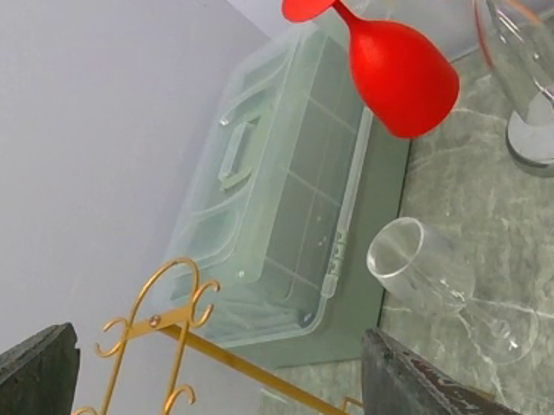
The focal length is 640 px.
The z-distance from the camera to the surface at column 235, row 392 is 33in.
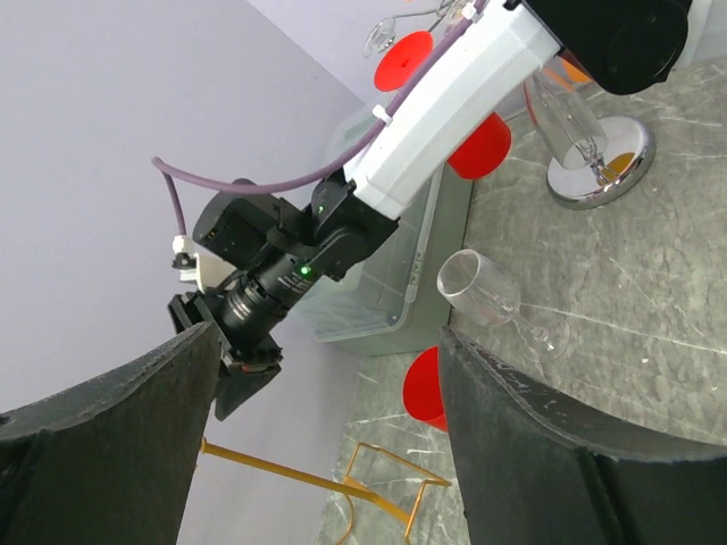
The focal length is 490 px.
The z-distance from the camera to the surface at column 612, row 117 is 28in.
